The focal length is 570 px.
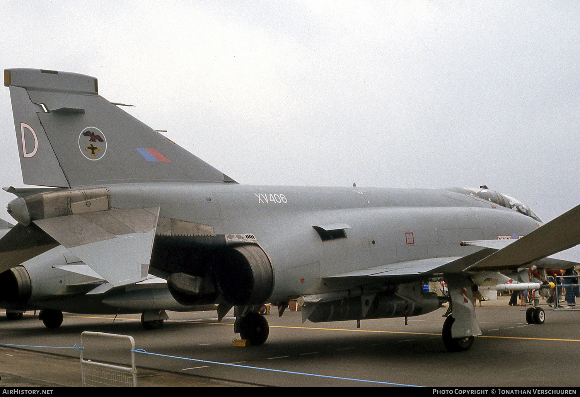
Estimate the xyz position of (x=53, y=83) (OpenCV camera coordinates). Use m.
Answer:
(-3.48, -1.68, 8.41)

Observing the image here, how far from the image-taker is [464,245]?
37.1ft

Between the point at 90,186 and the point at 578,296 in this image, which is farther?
the point at 578,296

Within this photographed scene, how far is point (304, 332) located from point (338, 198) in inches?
194

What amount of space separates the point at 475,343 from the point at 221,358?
479cm

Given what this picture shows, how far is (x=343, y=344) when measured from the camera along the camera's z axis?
37.8 feet

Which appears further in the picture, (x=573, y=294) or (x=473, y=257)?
(x=573, y=294)

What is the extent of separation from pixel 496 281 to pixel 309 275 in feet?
11.3

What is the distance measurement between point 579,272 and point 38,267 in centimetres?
1916

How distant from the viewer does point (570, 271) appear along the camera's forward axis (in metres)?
22.6

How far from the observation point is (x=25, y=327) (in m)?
17.3

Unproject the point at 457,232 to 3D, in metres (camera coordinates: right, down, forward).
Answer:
(3.36, 0.69, 11.46)

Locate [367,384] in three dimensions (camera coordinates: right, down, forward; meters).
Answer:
(0.94, 2.25, 6.94)

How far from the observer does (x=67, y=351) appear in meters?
11.0

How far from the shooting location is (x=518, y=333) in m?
12.2

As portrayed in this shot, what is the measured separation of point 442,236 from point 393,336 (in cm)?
277

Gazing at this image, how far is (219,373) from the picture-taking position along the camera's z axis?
8.10m

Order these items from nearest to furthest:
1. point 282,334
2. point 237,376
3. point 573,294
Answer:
point 237,376 < point 282,334 < point 573,294

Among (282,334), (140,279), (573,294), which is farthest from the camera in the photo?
(573,294)

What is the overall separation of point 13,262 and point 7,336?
24.5ft

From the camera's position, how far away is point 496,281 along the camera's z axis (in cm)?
1016

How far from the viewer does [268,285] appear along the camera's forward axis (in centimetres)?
883

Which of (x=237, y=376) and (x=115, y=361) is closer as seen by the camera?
(x=237, y=376)
